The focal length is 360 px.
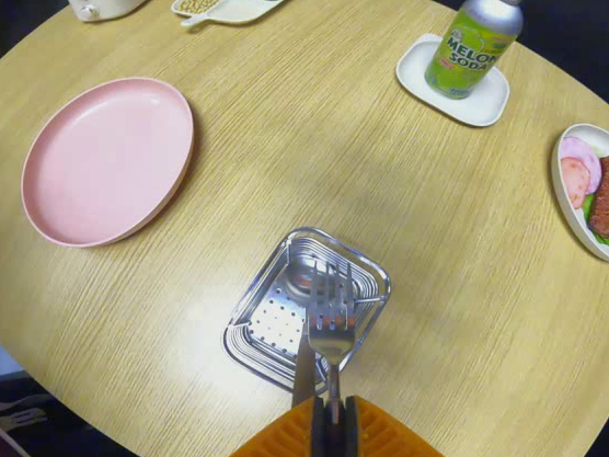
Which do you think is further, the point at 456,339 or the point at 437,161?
the point at 437,161

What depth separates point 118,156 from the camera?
0.33 m

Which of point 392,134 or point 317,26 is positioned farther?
point 317,26

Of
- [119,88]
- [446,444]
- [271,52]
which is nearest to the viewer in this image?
[446,444]

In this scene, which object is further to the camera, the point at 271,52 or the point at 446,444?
the point at 271,52

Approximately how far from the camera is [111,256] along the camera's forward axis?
1.005 feet

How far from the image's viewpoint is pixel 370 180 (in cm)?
33.4

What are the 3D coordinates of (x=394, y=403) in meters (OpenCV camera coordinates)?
(0.078, 0.179, 0.277)

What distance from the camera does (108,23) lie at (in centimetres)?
39.9

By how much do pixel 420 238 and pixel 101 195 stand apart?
1.029ft

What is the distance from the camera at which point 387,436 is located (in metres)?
0.10

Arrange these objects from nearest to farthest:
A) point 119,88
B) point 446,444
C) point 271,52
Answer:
point 446,444, point 119,88, point 271,52

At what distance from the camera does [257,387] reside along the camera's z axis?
0.918 feet

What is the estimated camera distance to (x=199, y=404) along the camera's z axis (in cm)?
27.3

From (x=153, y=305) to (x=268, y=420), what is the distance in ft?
0.51

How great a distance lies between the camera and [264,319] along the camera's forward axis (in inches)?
11.41

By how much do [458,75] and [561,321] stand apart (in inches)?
12.51

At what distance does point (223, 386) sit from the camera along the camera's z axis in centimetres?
27.9

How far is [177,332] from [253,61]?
33.7 cm

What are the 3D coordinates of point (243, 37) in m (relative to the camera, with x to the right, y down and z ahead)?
(-0.080, -0.273, 0.385)

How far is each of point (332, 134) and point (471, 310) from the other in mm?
238

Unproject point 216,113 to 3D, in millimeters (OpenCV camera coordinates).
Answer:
(-93, -138, 350)

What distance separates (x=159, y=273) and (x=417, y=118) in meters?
0.31
